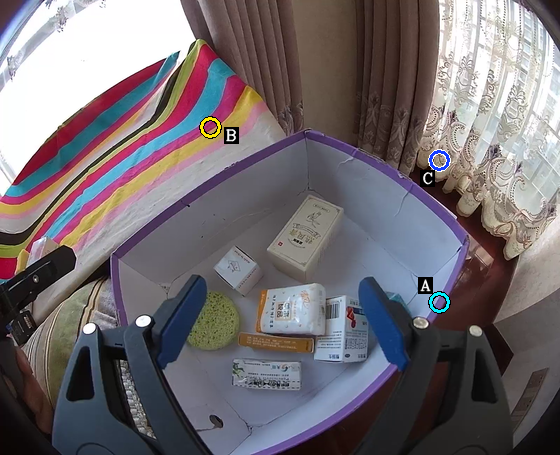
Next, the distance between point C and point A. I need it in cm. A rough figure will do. ~92 cm
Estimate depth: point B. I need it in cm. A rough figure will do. ~33 cm
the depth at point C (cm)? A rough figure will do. ~76 cm
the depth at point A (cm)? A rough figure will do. ~13 cm
